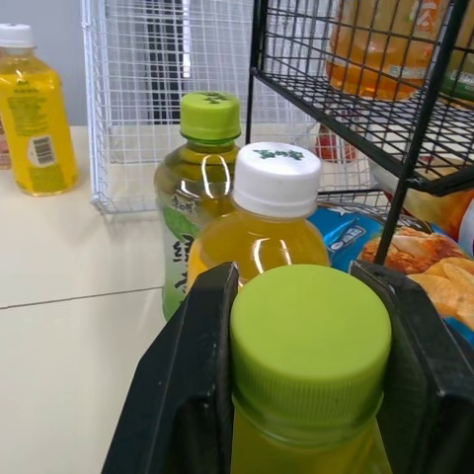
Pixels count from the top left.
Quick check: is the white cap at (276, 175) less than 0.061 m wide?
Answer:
Yep.
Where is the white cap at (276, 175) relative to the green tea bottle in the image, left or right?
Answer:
Right.
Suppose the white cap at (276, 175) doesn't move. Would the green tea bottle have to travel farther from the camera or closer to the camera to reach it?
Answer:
Closer.
